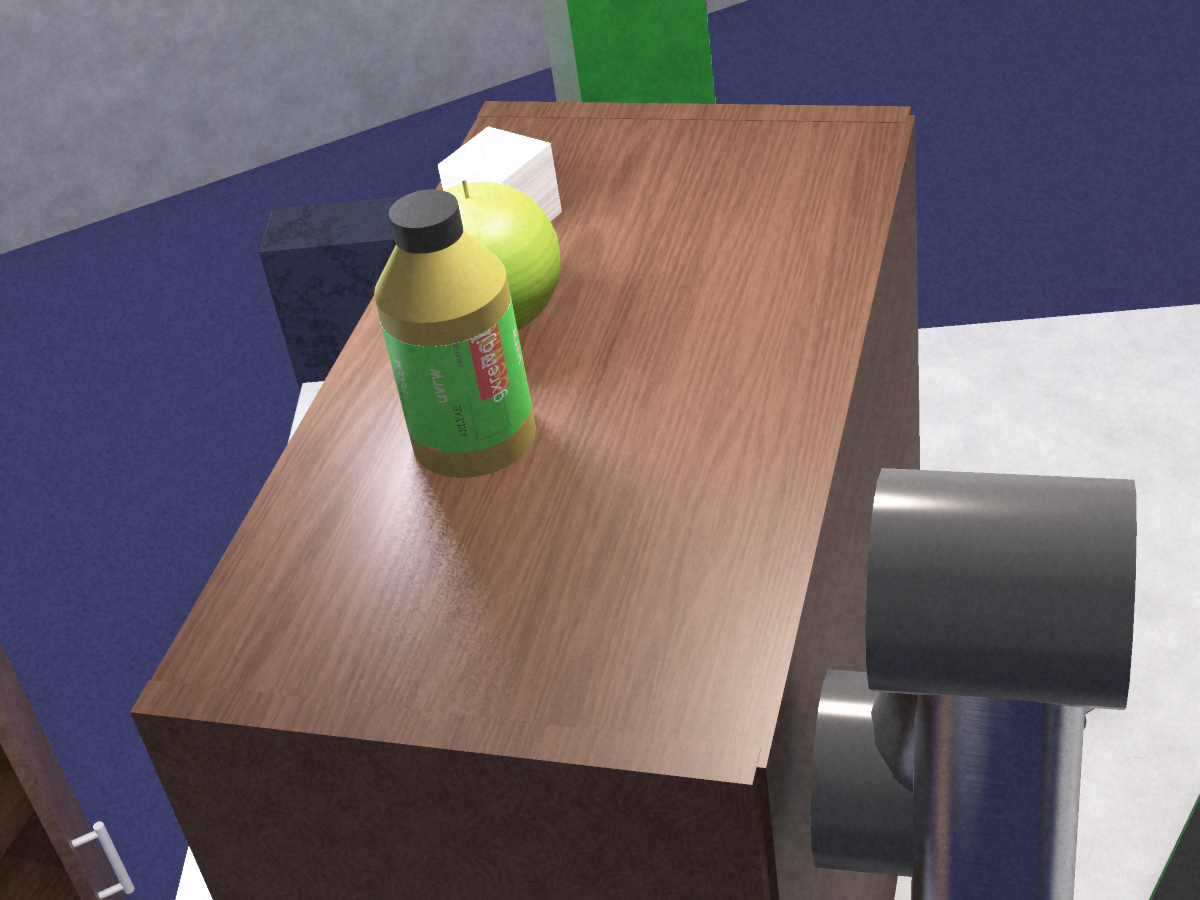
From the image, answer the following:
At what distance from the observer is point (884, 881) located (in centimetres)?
112.5

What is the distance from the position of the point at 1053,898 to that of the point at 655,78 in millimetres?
2766

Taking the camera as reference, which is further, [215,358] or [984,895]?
[215,358]

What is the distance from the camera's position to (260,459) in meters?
3.106

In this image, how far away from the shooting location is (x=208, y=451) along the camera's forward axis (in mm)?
3143

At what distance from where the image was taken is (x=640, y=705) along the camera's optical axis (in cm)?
69.3

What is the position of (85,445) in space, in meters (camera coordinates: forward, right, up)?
(3.202, -0.929, 0.008)

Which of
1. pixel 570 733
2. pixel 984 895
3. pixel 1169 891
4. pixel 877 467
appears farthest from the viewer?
pixel 1169 891

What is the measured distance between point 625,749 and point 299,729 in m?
0.132

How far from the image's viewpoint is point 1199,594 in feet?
4.519

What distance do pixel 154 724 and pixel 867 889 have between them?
47.7cm

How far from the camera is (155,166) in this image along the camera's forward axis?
3.801 m

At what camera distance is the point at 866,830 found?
0.672 m

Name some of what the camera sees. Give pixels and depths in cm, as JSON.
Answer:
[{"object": "bottle", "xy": [453, 342], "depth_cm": 76.4}]

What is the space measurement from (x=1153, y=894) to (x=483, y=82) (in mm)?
3147

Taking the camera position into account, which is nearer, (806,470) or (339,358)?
(806,470)

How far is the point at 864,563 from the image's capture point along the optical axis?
3.002 ft

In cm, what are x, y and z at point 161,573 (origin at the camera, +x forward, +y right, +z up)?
(290.8, -71.9, -20.2)
